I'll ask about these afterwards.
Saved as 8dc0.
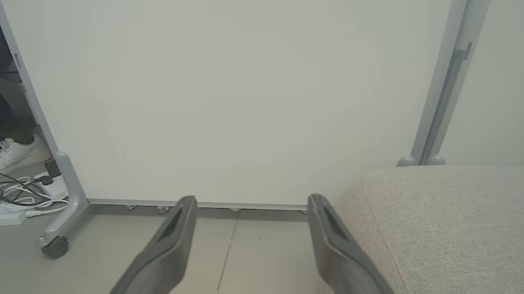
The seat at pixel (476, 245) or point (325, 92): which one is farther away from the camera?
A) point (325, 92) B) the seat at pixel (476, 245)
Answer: A
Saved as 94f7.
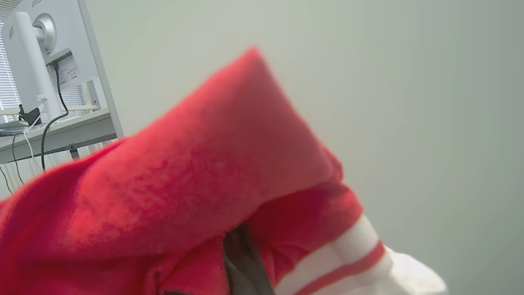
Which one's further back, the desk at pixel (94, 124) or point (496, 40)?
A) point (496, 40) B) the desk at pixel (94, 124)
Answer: B
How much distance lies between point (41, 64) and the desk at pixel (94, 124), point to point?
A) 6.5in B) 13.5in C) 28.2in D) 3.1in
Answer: B
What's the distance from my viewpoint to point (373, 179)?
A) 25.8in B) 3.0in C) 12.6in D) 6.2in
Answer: A
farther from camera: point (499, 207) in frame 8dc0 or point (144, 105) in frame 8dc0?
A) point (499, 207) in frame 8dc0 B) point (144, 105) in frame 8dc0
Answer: B
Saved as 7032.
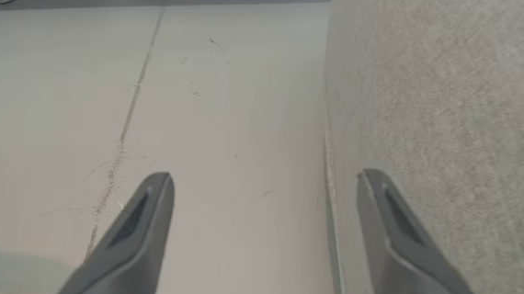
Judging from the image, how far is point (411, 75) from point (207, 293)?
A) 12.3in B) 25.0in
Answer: A
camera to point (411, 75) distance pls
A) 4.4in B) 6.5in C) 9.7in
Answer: B
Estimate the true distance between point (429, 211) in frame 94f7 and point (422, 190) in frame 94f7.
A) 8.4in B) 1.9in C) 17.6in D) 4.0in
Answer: B
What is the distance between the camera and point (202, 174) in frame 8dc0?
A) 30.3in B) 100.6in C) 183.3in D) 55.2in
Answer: A
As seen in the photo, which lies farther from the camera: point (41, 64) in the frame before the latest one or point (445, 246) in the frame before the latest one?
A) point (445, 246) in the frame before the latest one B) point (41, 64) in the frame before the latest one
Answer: B
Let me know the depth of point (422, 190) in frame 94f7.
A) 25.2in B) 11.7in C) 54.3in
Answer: A
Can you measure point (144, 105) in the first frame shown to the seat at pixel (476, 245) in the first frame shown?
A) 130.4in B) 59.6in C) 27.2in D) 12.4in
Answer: C
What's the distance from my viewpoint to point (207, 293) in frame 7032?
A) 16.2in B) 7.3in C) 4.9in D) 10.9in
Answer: A
